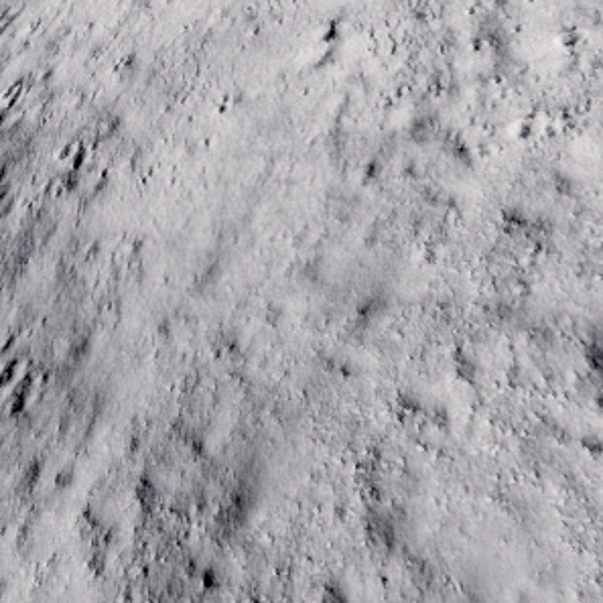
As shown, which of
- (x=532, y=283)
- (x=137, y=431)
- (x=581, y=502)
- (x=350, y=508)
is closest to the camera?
(x=581, y=502)

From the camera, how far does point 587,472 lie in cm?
853

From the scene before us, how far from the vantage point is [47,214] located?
18.8m

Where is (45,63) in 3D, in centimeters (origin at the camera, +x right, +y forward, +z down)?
(-1024, 2664, -934)

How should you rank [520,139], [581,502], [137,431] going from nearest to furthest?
[581,502]
[137,431]
[520,139]

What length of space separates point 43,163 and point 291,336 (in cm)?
1281

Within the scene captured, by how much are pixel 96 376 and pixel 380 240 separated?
654 cm

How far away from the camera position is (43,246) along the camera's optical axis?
17761 millimetres

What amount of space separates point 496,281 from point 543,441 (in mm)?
3225

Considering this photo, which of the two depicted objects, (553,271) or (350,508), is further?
(553,271)

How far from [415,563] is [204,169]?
466 inches

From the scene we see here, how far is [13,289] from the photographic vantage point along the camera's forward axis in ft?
55.7

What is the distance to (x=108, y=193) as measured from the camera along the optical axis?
1822 centimetres

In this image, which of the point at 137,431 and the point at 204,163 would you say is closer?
the point at 137,431

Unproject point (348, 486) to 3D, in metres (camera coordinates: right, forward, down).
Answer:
(0.70, 9.70, 2.85)

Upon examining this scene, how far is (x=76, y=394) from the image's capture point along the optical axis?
13.4 metres

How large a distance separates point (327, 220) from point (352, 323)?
3041 mm

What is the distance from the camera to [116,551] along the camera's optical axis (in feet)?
33.8

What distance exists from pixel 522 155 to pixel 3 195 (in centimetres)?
1567

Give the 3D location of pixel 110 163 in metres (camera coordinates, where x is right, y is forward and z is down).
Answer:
(-5.60, 19.27, -3.94)

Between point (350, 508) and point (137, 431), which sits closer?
point (350, 508)

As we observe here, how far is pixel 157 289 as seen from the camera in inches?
581

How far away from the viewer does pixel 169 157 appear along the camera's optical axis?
59.8 feet
